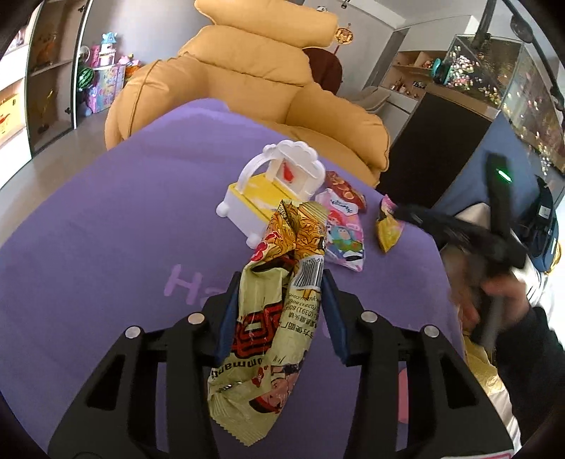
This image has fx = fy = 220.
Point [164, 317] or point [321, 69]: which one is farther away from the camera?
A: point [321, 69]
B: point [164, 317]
A
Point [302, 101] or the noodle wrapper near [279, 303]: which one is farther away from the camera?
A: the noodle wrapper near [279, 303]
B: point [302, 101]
B
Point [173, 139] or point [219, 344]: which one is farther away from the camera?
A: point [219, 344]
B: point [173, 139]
B
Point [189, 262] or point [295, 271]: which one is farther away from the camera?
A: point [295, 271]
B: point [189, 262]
B
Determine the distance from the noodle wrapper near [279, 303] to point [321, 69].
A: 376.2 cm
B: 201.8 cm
B
